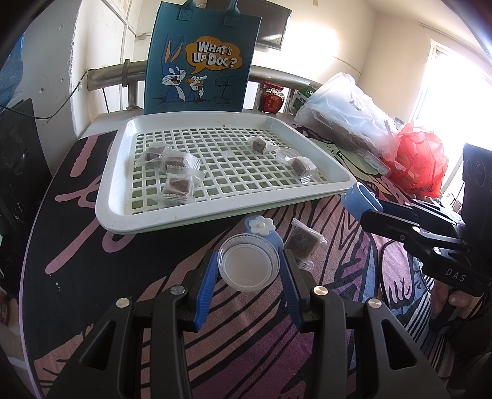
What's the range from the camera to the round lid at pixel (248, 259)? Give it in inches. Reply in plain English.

The round lid at pixel (248, 259) appears at a camera distance of 5.0 inches.

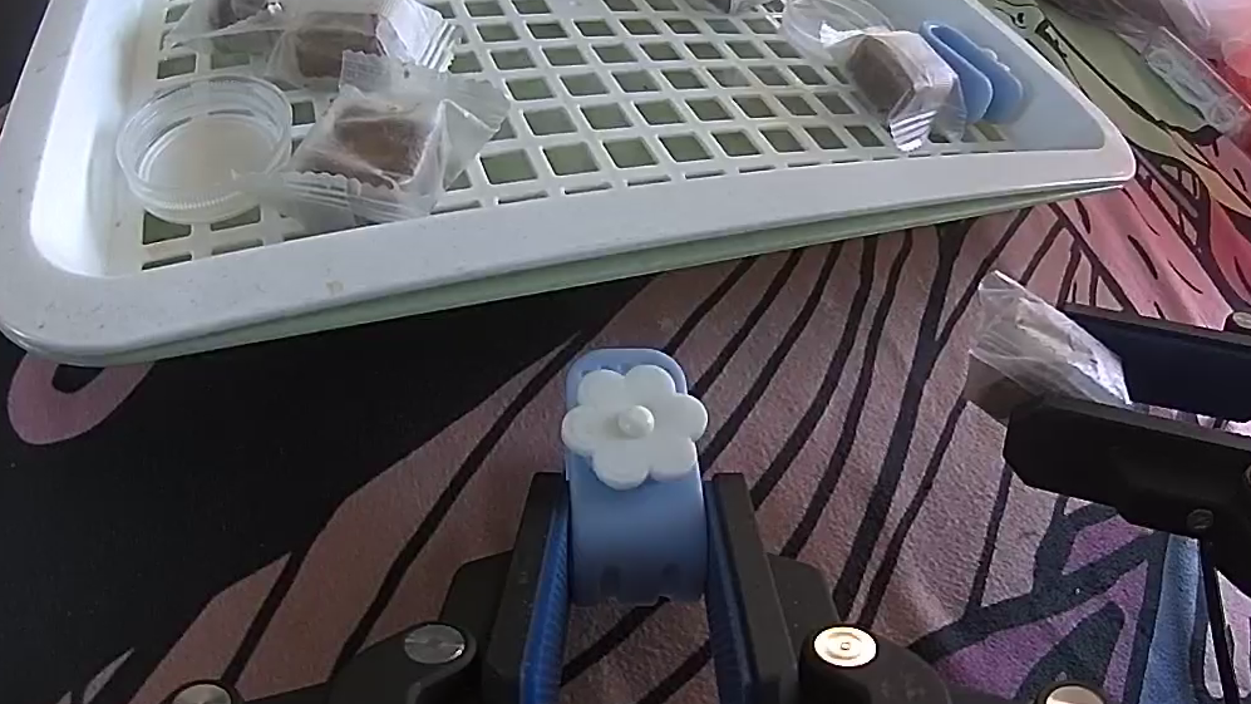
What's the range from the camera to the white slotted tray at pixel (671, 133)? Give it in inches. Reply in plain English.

The white slotted tray at pixel (671, 133) appears at a camera distance of 7.9 inches.

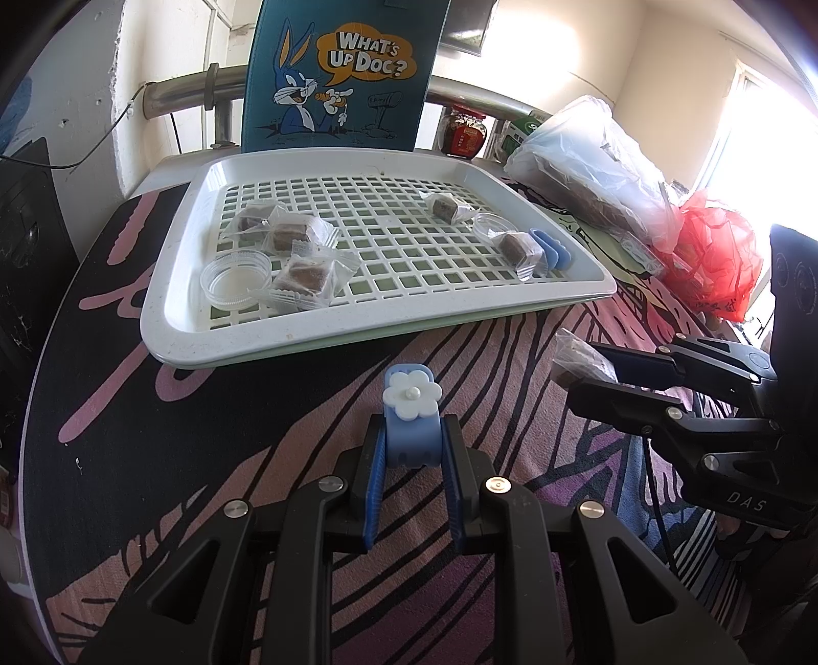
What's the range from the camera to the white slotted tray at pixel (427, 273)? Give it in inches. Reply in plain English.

The white slotted tray at pixel (427, 273) appears at a camera distance of 7.9 inches.

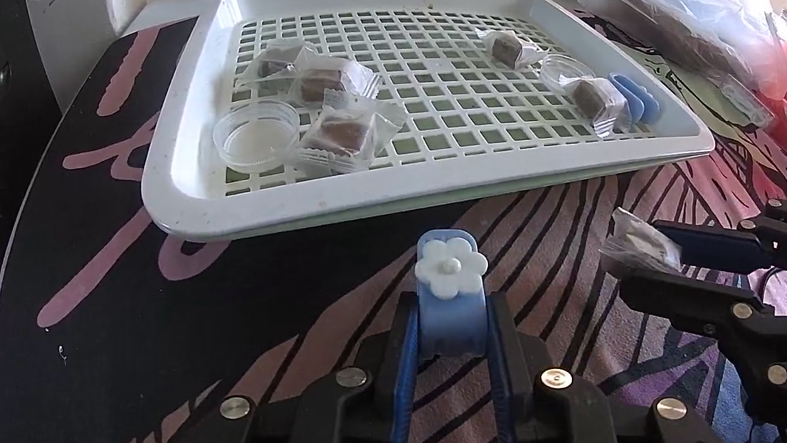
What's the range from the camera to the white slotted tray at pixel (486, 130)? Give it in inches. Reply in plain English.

The white slotted tray at pixel (486, 130) appears at a camera distance of 8.0 inches.

